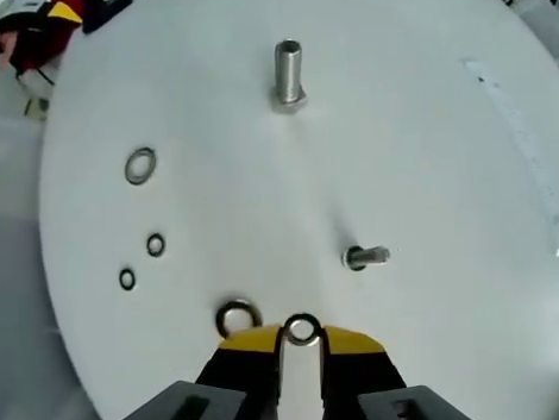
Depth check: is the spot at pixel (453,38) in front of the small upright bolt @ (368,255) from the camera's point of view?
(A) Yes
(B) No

(B)

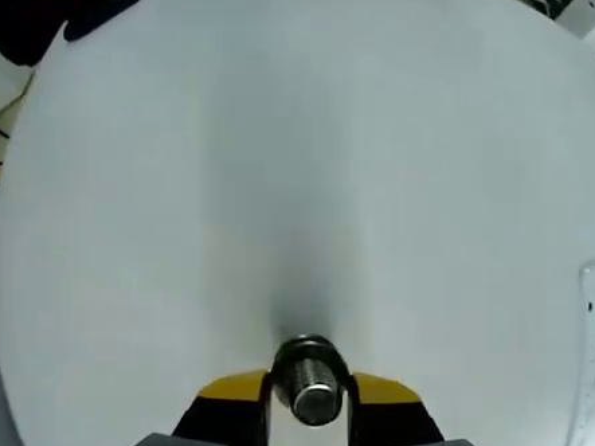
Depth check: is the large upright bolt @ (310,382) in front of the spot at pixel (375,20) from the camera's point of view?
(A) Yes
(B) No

(A)

